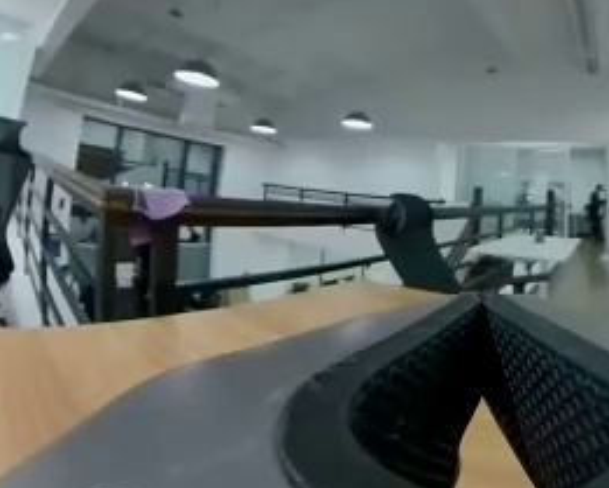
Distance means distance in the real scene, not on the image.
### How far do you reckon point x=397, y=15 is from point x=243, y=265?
5.6 m

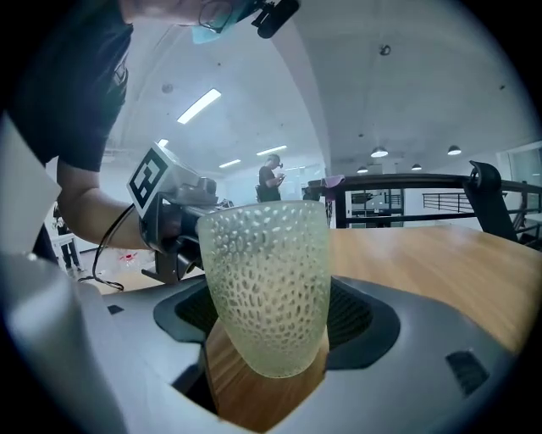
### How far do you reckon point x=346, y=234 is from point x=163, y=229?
0.6 m

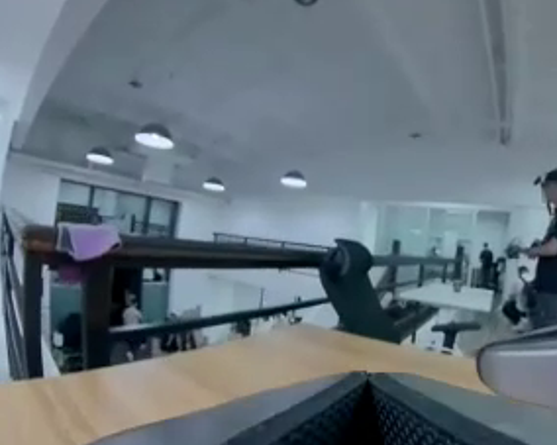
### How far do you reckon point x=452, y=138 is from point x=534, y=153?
1.6 m

